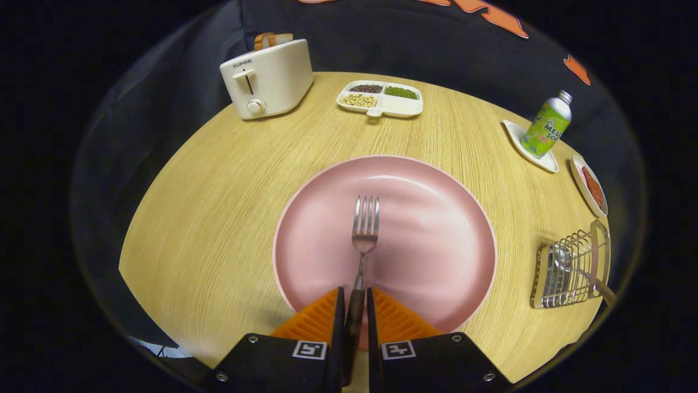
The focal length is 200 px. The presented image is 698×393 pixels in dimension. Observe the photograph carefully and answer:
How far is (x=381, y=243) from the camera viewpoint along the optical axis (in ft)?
0.591

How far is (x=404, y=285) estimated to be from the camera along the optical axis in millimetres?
156

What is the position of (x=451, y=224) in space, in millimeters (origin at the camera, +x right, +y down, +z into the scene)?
(105, 32, 181)

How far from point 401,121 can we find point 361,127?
73mm

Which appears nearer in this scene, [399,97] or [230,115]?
[399,97]

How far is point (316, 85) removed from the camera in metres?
0.415

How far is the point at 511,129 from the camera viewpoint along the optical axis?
0.290 metres

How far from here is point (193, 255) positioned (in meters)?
0.179

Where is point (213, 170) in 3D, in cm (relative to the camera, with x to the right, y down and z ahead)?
(-21.7, -5.3, 26.1)

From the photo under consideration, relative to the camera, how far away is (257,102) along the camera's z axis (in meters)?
0.280

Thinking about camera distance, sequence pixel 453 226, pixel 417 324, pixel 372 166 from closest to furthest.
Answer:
pixel 417 324, pixel 453 226, pixel 372 166

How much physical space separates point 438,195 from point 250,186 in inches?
9.07

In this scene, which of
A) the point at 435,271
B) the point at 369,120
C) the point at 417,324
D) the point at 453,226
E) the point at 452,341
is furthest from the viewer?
the point at 369,120

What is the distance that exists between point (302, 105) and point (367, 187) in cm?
26.6

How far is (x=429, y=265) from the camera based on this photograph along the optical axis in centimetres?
16.3

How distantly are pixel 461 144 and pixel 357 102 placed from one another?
0.196 meters

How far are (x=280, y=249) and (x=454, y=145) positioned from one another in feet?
0.940

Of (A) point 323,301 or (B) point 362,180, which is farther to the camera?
(B) point 362,180

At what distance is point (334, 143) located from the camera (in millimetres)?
272

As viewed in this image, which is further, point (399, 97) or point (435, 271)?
point (399, 97)

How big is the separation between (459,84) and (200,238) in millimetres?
762

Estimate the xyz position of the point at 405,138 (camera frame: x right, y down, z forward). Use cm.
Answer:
(8.3, -10.0, 27.5)

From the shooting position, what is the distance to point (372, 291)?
0.131m
